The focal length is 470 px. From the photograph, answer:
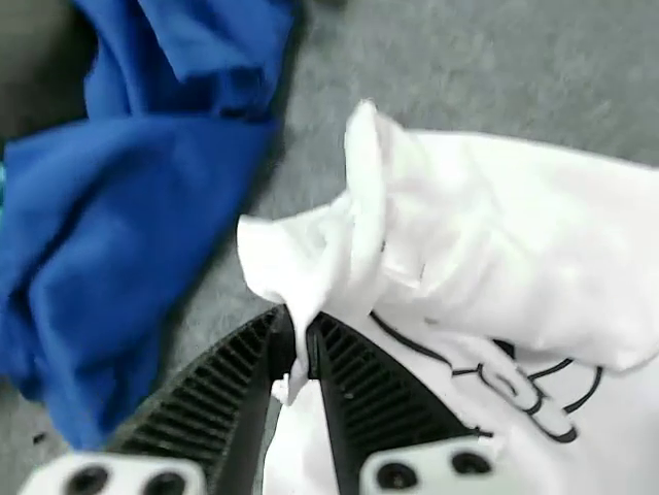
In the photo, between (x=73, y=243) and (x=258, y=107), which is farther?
(x=258, y=107)

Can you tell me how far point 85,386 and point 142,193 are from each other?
77 mm

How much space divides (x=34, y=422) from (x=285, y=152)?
17.1 centimetres

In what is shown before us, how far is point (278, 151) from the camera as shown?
23.5 cm

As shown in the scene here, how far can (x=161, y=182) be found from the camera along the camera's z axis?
7.64 inches

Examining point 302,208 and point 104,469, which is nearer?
point 104,469

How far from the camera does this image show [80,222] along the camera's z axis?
0.184 meters

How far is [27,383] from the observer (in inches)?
7.58

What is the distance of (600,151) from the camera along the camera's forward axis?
0.228 meters

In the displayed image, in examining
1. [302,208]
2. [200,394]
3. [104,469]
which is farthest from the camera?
[302,208]

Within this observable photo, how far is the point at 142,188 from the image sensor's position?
7.49 inches

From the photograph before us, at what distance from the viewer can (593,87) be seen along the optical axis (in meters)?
0.235

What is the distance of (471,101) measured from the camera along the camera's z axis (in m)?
0.237

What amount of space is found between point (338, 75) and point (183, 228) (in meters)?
0.114

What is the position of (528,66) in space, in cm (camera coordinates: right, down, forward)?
(10.8, -8.9, 23.9)

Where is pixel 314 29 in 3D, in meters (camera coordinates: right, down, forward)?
(-0.001, -0.112, 0.249)

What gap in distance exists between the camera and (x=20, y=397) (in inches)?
8.51

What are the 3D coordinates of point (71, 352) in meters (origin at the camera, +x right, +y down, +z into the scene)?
(-0.091, 0.041, 0.175)

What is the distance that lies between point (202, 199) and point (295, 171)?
5.1 centimetres

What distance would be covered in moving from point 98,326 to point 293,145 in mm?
121

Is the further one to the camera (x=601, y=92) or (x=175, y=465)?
(x=601, y=92)

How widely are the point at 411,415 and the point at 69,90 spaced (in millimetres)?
239

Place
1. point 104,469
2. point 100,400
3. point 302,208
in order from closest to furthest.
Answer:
point 104,469, point 100,400, point 302,208
